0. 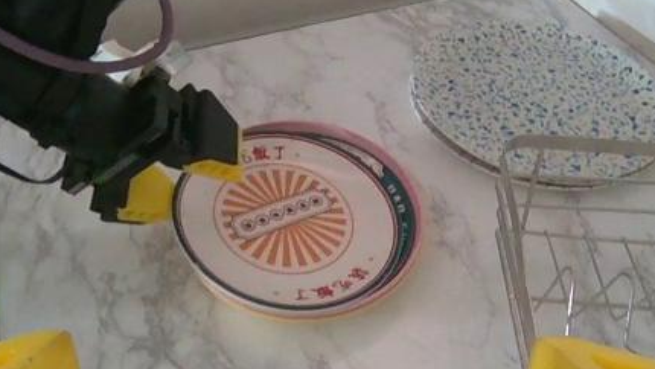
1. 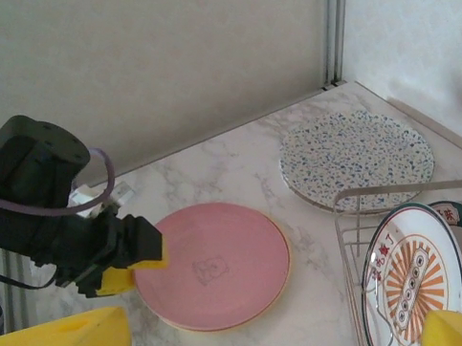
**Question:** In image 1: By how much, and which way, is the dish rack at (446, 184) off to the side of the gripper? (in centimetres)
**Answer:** right 20.9 cm

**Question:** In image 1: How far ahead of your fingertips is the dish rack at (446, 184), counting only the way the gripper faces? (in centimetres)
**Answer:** 35.2 cm

